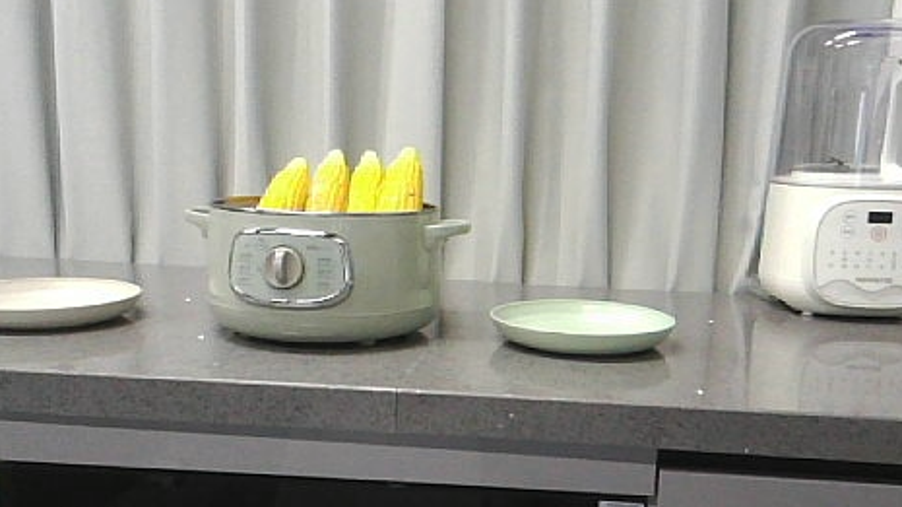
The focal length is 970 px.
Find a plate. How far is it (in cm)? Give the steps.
Pixel: (567, 335)
Endpoints: (499, 327), (672, 327)
Apparent span = 672 - 499 = 173 px
Physical span ≈ 17.4 cm
Depth = focal length * physical span / apparent span = 970 * 17.4 / 173 = 97.6 cm
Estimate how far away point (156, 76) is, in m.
1.381
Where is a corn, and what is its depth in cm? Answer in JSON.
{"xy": [286, 193], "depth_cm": 104.9}
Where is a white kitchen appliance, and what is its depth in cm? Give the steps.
Pixel: (850, 218)
Endpoints: (844, 313), (864, 24)
Apparent span = sqrt((864 - 844)^2 + (313 - 24)^2) = 290 px
Physical span ≈ 35.2 cm
Depth = focal length * physical span / apparent span = 970 * 35.2 / 290 = 117.7 cm
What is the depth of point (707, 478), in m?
0.824
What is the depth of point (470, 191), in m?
1.419
